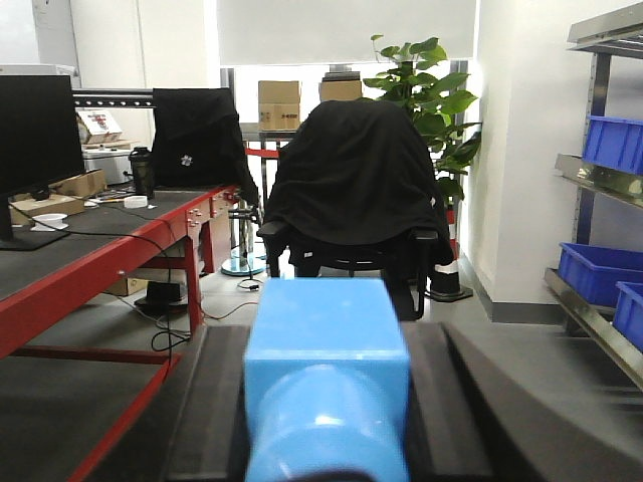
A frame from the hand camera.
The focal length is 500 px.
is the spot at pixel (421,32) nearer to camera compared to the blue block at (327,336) No
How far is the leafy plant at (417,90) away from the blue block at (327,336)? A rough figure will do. About 9 ft
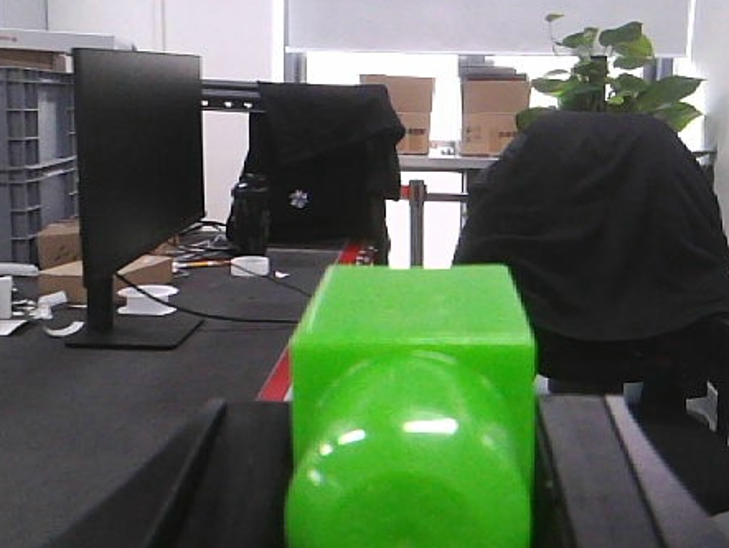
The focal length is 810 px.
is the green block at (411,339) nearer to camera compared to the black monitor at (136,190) Yes
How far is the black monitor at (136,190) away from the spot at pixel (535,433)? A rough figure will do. About 4 ft
